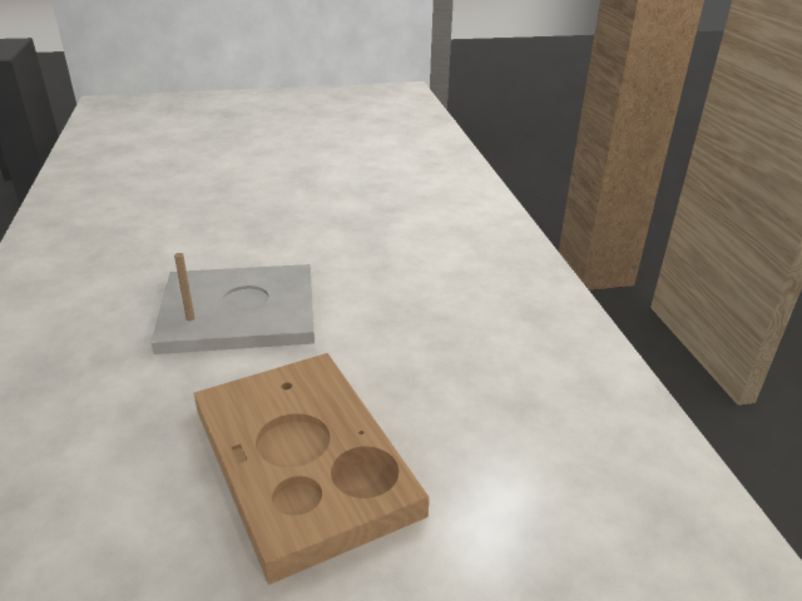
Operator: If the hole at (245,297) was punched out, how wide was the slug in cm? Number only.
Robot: 4
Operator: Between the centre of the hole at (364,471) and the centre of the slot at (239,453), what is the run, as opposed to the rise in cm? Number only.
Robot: 9
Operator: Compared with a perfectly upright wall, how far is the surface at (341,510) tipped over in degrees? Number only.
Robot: 90
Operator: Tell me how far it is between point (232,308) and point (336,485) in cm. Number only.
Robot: 24
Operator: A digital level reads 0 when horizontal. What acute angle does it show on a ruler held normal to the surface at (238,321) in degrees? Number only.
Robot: 90
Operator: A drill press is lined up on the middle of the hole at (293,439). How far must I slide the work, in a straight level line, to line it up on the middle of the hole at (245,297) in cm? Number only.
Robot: 21
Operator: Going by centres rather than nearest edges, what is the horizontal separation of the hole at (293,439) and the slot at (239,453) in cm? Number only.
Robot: 4
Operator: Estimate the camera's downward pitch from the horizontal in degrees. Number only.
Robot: 34
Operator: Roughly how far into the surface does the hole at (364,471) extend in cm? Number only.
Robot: 2
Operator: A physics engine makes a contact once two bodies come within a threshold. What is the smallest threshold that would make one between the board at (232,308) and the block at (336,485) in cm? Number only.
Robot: 4
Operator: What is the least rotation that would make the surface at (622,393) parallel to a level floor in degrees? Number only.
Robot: 0
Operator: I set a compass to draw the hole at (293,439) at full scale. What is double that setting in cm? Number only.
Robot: 5
